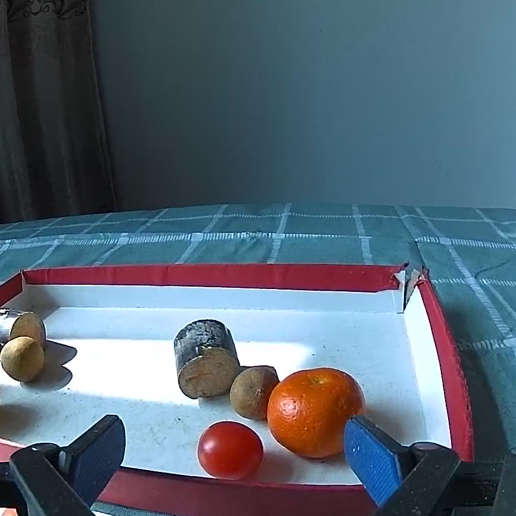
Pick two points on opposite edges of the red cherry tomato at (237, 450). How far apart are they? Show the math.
Real size ≈ 2.8 cm
Opposite edges: (198, 446), (262, 454)
Apparent size = √((262 − 198)² + (454 − 446)²) = 64 px
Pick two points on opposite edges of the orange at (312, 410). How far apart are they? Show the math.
Real size ≈ 4.2 cm
Opposite edges: (291, 451), (334, 369)
Apparent size = √((334 − 291)² + (451 − 369)²) = 93 px
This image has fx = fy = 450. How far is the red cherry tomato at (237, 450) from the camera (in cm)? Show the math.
Depth = focal length × real size ÷ apparent size = 450 × 2.8 ÷ 64 = 19.7 cm
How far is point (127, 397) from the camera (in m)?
0.245
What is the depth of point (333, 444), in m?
0.184
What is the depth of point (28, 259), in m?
0.490
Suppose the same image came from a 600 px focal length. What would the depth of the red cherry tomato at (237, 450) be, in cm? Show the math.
Depth = focal length × real size ÷ apparent size = 600 × 2.8 ÷ 64 = 26.2 cm
